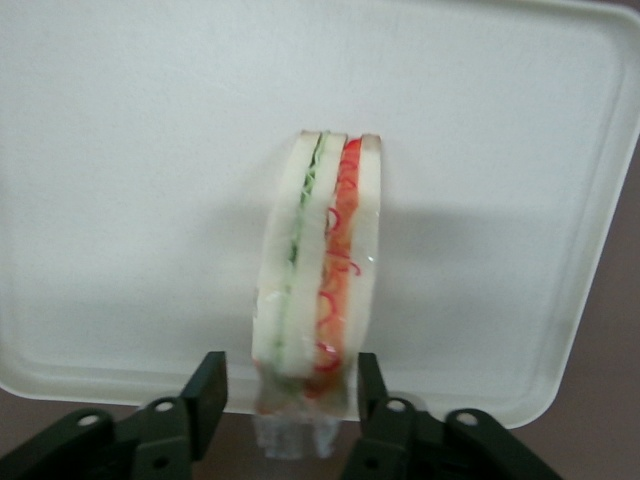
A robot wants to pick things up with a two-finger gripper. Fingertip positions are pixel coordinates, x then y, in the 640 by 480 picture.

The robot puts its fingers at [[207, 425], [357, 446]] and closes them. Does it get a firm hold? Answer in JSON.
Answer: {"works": false, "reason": "off_balance"}

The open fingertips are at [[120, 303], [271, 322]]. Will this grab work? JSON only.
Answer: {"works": false, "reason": "finger_hits_object"}

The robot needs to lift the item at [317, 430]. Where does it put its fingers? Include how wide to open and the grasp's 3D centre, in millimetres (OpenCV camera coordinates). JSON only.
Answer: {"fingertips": [[232, 290], [382, 316]], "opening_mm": 71, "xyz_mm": [-7, 27, 181]}

